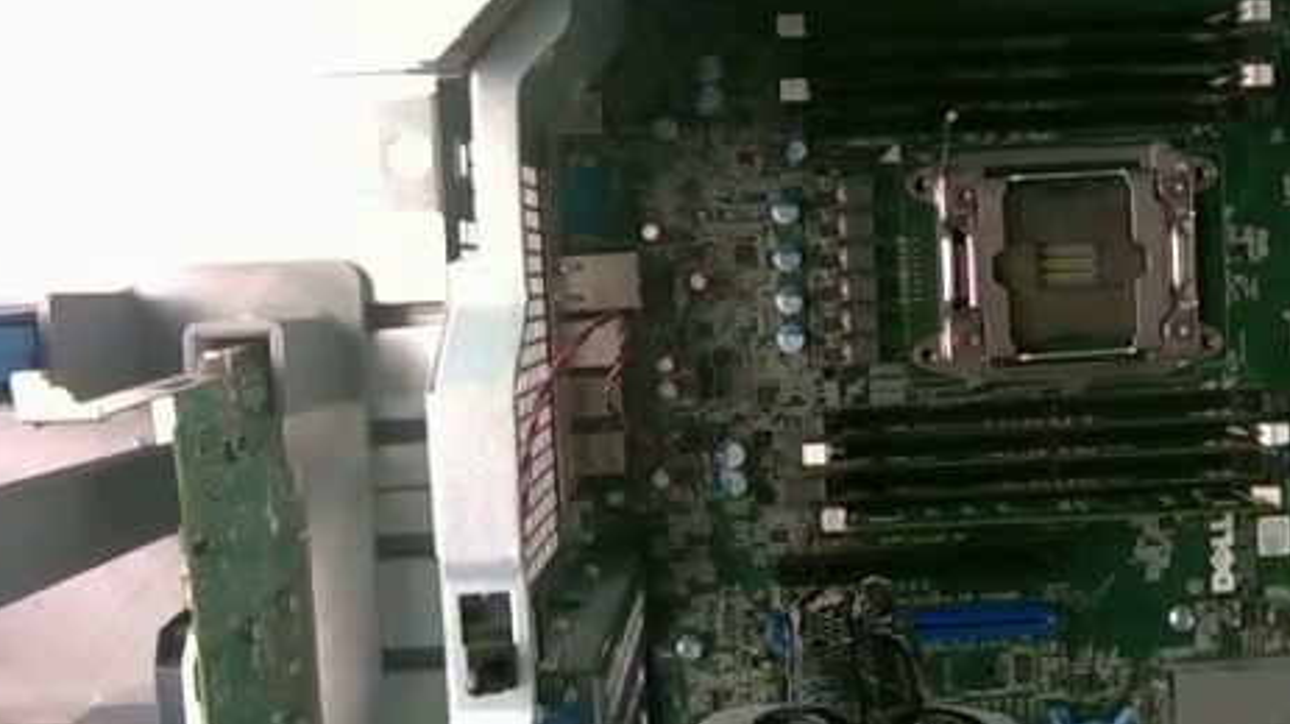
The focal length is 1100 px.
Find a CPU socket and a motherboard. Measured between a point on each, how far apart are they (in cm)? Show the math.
CPU socket: pixel (1065, 243), depth ≈ 35.9 cm
Motherboard: pixel (1046, 316), depth ≈ 35.9 cm
Offset across the image ≈ 2.5 cm
Depth offset = 35.9 - 35.9 = 0.0 cm
Distance = sqrt(offset across the image^2 + depth offset^2) = sqrt(2.5^2 + 0.0^2) = 2.5 cm
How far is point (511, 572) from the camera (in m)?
0.210
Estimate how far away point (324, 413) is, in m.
0.370
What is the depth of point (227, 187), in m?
0.372
